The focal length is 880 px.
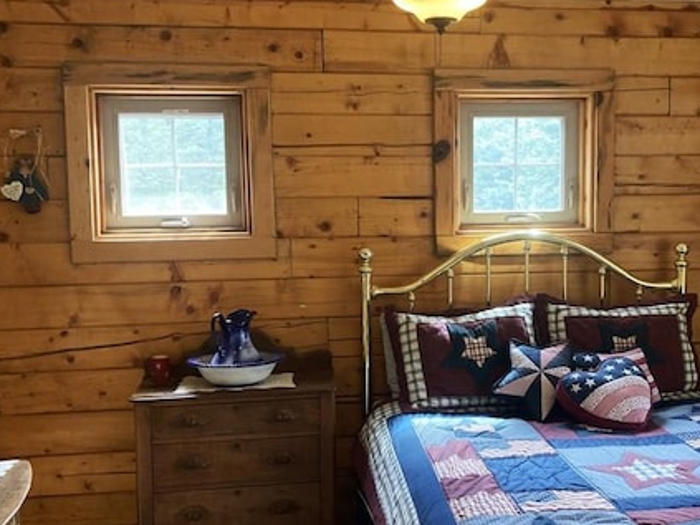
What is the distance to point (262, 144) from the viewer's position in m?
3.62

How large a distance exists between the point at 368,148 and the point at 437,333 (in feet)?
2.78

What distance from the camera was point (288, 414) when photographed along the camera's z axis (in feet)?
10.9

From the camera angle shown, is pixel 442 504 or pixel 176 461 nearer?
pixel 442 504

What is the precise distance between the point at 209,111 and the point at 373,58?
0.71 m

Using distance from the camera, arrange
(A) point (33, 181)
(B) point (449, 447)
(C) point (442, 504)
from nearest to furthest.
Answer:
(C) point (442, 504), (B) point (449, 447), (A) point (33, 181)

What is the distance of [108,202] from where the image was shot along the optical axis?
12.1ft

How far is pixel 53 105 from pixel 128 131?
30cm

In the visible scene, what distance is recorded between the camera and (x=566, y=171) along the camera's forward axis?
12.7 feet

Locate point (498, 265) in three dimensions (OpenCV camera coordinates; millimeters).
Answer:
(641, 14, 3744)

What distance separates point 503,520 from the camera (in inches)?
85.7

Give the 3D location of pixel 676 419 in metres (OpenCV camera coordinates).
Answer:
(1.19, 0.57, 3.12)

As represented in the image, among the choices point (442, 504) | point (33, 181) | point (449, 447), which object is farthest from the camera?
point (33, 181)

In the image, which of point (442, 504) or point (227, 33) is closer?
point (442, 504)

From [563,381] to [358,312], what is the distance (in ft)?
3.19

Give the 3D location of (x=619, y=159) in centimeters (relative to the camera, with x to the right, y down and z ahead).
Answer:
(118, -45, 377)

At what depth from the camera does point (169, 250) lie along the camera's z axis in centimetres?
361

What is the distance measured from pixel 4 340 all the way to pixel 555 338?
220cm

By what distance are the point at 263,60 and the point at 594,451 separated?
201 cm

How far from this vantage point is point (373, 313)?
3710 mm

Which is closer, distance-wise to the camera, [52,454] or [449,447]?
[449,447]

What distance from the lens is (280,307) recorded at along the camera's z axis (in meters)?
3.68

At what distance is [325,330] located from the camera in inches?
146
